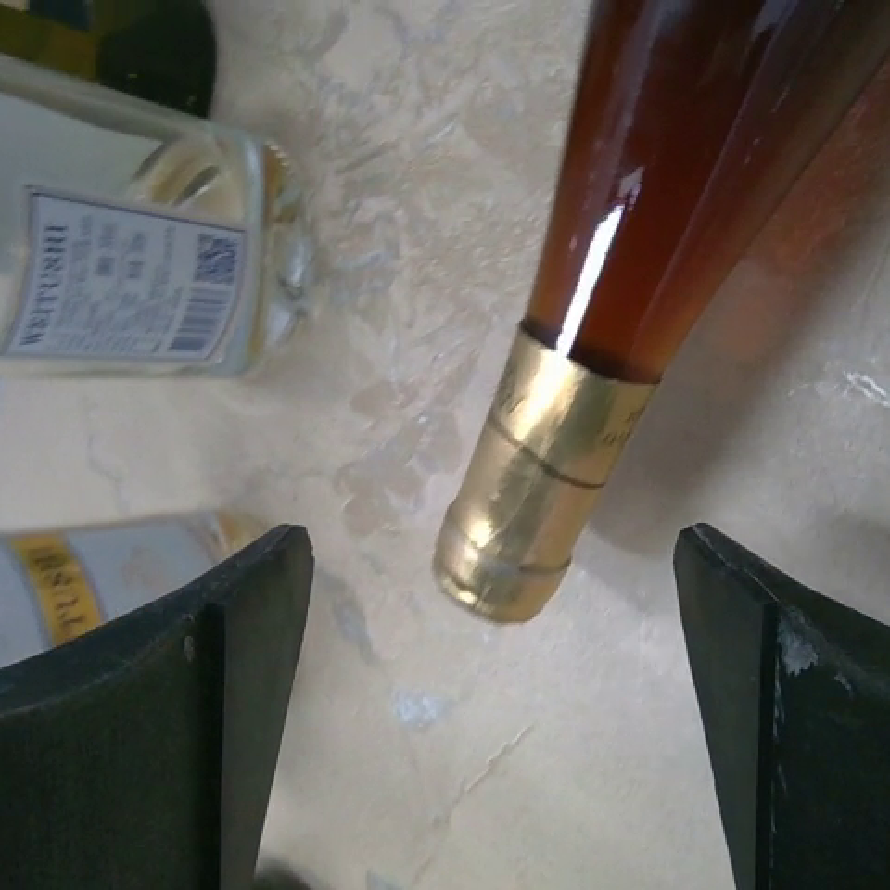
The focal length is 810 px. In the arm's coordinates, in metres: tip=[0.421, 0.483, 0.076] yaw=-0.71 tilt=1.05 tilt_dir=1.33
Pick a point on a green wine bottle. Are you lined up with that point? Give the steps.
Green wine bottle: pixel (134, 45)
Spot straight below the gripper: (549, 532)
Offset right in the image: about -0.184 m
Offset up in the image: about 0.161 m
Image right, in the arm's axes = (cos(yaw), sin(yaw)) = (cos(-0.71), sin(-0.71)) = (0.758, -0.652)
Image up, in the arm's axes = (-sin(yaw), cos(yaw)) = (0.652, 0.758)
Move = offset right * image right + offset up * image up = -0.184 * (0.758, -0.652) + 0.161 * (0.652, 0.758) = (-0.035, 0.242) m
Target = tip + move = (0.421, 0.483) + (-0.035, 0.242) = (0.386, 0.725) m
Distance to move = sqrt((-0.035)^2 + 0.242^2) = 0.245 m
Lined up (within 0.02 m)? 0.245 >= 0.02, so no
